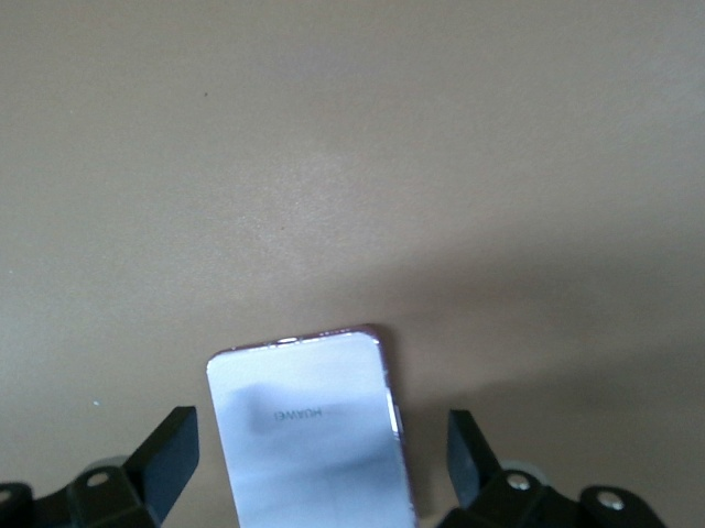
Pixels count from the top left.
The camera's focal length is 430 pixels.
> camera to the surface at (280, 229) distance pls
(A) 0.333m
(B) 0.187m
B
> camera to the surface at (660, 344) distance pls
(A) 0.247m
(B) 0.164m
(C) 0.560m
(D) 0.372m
B
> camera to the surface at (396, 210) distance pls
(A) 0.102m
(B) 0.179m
B
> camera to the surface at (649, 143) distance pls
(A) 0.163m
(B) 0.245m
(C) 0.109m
A
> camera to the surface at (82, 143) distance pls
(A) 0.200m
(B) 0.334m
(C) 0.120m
A
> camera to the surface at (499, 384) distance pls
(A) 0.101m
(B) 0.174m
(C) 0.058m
B
